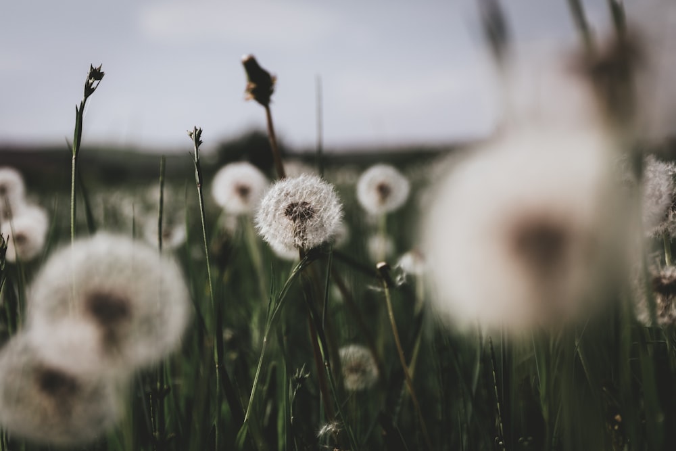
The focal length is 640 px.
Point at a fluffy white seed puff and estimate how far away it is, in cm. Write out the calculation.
Location: (526, 229)
Edges: (443, 312), (609, 144)
Size in the image = sqrt((609 - 443)**2 + (312 - 144)**2) = 236 px
True size ~ 4.5 cm
Distance from the camera = focal length * true size / size in the image = 640 * 4.5 / 236 = 12.2 cm
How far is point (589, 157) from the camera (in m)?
0.12
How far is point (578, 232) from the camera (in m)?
0.12
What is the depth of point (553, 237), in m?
0.12
